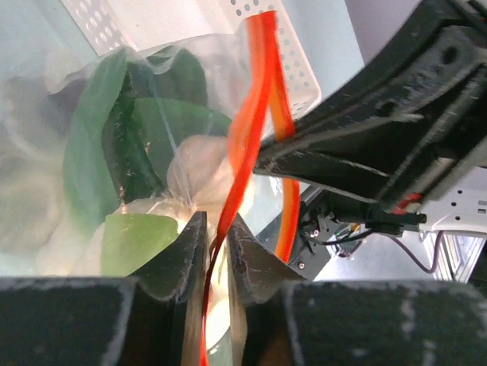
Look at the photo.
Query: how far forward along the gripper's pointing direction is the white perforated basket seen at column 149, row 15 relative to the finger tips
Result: 30.8 cm along the approach axis.
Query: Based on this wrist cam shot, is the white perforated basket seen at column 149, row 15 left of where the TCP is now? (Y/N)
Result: Y
